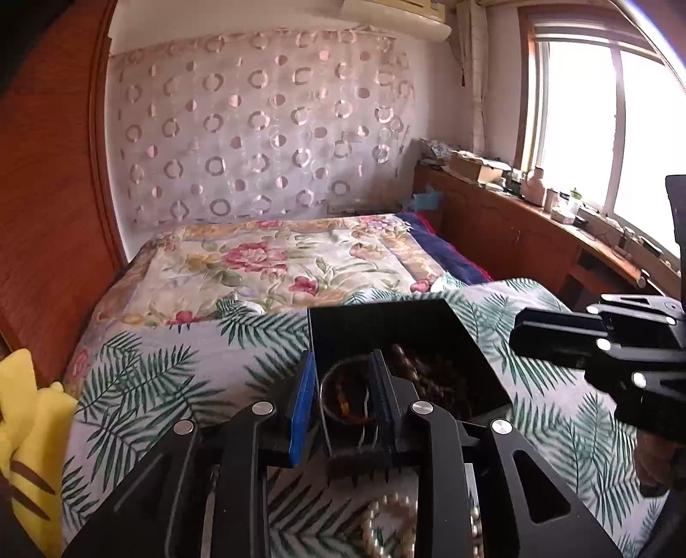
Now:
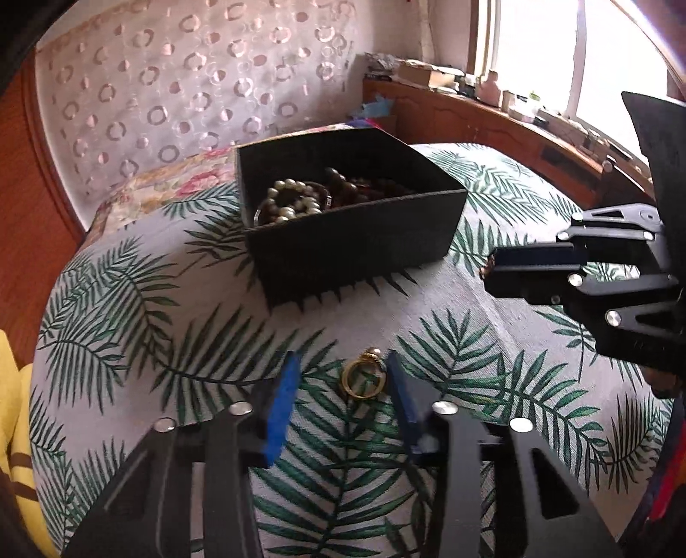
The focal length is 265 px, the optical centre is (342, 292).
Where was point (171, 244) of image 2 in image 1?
[229, 378]
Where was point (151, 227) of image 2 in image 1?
[208, 343]
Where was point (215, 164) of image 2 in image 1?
[265, 235]
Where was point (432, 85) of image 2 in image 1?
[481, 180]
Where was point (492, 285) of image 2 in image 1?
moved
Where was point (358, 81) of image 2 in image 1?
[410, 168]
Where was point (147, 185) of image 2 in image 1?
[195, 239]
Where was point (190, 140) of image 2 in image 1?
[243, 200]
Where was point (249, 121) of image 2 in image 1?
[303, 193]
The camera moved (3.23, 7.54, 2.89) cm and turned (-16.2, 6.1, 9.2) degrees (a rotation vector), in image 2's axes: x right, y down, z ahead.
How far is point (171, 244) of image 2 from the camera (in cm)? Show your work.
In image 1: (229, 378)
Lens distortion: too large to triangulate
Depth ~ 19.2 cm
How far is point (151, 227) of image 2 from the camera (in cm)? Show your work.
In image 1: (208, 343)
Lens distortion: too large to triangulate
Depth ~ 21.1 cm
